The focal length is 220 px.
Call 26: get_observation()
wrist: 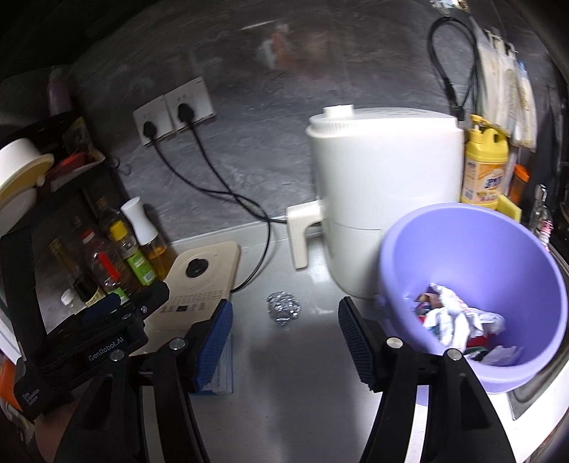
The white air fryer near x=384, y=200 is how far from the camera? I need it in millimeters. About 210 millimetres
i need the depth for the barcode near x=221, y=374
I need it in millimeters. About 248 millimetres
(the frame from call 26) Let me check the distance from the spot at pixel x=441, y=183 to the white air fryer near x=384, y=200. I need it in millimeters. About 76 millimetres
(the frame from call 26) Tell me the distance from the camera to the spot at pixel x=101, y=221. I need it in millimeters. About 389 millimetres
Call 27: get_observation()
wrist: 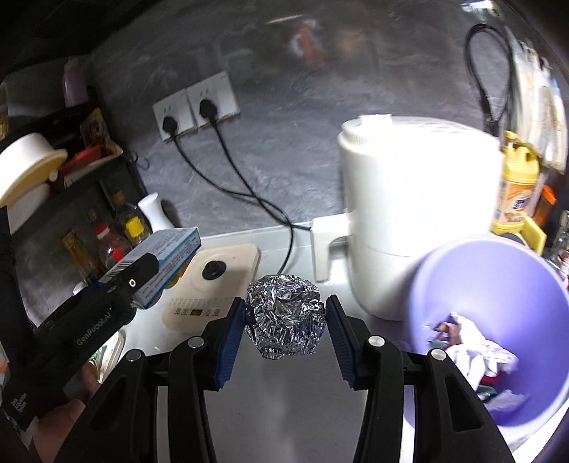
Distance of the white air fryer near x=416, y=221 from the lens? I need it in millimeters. About 181 millimetres
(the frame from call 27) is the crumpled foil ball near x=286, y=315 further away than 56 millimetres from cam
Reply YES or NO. YES
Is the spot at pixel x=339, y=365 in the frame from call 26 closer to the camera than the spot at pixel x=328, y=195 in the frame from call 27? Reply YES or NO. YES
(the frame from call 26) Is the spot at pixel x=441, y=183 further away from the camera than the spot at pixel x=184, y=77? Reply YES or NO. NO
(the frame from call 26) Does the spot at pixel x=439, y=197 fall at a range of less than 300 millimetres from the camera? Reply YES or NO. YES
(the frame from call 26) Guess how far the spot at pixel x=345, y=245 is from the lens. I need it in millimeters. About 272 millimetres
